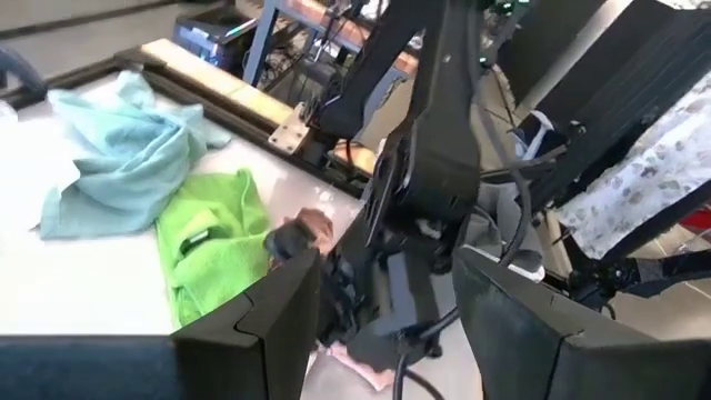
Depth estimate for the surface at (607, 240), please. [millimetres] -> 2422
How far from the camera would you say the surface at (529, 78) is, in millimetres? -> 4312
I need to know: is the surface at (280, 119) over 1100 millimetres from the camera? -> No.
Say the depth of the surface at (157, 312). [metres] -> 0.375
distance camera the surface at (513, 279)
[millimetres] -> 83
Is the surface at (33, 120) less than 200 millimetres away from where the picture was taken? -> No.
